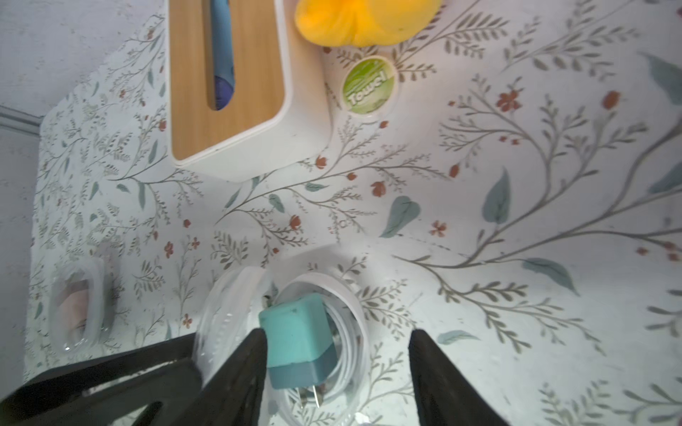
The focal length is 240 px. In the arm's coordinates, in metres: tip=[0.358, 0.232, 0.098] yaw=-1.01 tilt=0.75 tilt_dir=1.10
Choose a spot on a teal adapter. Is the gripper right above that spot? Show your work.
Teal adapter: at (302, 351)
Going straight down, the gripper lands at: (390, 303)
Error right in the image ~ -0.039 m
Error up in the image ~ -0.018 m
Image right, in the arm's axes = (cos(yaw), sin(yaw)) = (cos(-1.01), sin(-1.01)) = (0.532, -0.847)
Image up, in the arm's axes = (-sin(yaw), cos(yaw)) = (0.847, 0.532)
Move = error right * image right + error up * image up = -0.039 * (0.532, -0.847) + (-0.018) * (0.847, 0.532) = (-0.036, 0.023) m
Goal = tip + move = (0.358, 0.232) + (-0.036, 0.023) = (0.322, 0.255) m
Distance to move = sqrt((-0.036)**2 + 0.023**2) = 0.043 m
Lined up (within 0.02 m)? 0.043 >= 0.02, so no
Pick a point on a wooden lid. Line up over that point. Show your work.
Wooden lid: at (202, 126)
Going straight down, the gripper lands at: (390, 303)
Error right in the image ~ -0.124 m
Error up in the image ~ 0.122 m
Image right, in the arm's axes = (cos(yaw), sin(yaw)) = (cos(-1.01), sin(-1.01)) = (0.532, -0.847)
Image up, in the arm's axes = (-sin(yaw), cos(yaw)) = (0.847, 0.532)
Move = error right * image right + error up * image up = -0.124 * (0.532, -0.847) + 0.122 * (0.847, 0.532) = (0.037, 0.170) m
Goal = tip + move = (0.358, 0.232) + (0.037, 0.170) = (0.395, 0.402) m
Distance to move = sqrt(0.037**2 + 0.170**2) = 0.174 m
Lined up before moving (within 0.02 m)? 0.174 >= 0.02, so no
